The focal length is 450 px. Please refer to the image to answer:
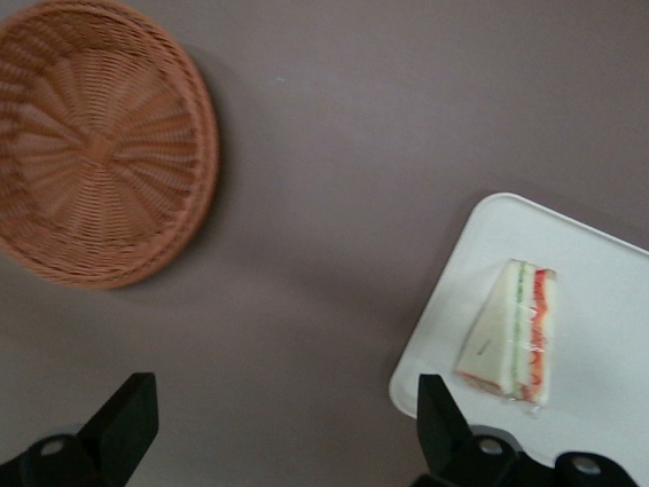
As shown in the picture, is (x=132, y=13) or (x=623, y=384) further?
(x=623, y=384)

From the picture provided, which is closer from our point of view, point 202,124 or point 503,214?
point 202,124

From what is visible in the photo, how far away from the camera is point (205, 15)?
1.533ft

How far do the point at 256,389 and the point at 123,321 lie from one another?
0.585ft

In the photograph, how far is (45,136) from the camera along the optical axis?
496 mm

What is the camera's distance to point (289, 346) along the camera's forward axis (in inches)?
20.08

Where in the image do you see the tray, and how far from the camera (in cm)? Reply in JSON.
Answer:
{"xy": [631, 414], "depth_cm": 47.5}

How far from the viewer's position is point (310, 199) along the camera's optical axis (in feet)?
1.585

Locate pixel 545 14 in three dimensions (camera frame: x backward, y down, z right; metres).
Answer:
(-0.430, -0.225, 0.216)

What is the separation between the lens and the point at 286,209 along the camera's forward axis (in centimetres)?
48.7

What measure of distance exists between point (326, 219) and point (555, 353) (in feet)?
0.934

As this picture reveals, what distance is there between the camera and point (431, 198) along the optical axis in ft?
1.537

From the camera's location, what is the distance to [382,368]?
1.643 feet

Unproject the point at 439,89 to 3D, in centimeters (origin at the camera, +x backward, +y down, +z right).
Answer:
(-45.1, -15.7, 11.8)

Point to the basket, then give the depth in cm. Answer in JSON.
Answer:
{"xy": [86, 141], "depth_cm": 49.1}

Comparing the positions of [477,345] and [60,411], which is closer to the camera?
[477,345]

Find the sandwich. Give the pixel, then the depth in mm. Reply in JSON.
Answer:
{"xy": [510, 334], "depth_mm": 406}

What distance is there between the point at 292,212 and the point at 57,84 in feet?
0.973

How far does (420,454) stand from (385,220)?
271 millimetres

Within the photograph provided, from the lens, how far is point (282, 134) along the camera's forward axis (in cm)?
47.6
